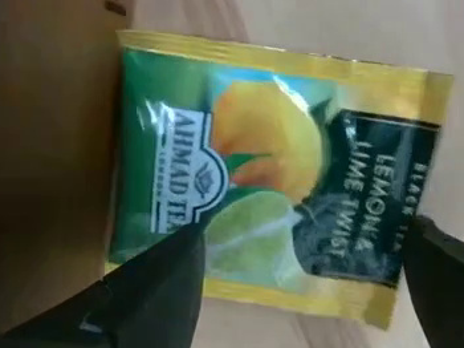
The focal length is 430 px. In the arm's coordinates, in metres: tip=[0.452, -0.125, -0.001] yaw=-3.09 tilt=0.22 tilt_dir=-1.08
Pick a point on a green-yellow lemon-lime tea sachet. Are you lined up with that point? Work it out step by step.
Green-yellow lemon-lime tea sachet: at (279, 140)
Spot straight below the gripper: (313, 245)
Offset right in the image: about -0.009 m
Offset up in the image: about 0.026 m
Image right, in the arm's axes = (cos(yaw), sin(yaw)) = (cos(-3.09), sin(-3.09)) = (-0.999, -0.052)
Image up, in the arm's axes = (-sin(yaw), cos(yaw)) = (0.052, -0.999)
Move = offset right * image right + offset up * image up = -0.009 * (-0.999, -0.052) + 0.026 * (0.052, -0.999) = (0.010, -0.026) m
Goal = tip + move = (0.452, -0.125) + (0.010, -0.026) = (0.462, -0.151) m
Length of the move = sqrt(0.010^2 + (-0.026)^2) = 0.028 m
Lined up (within 0.02 m)? 0.028 >= 0.02, so no
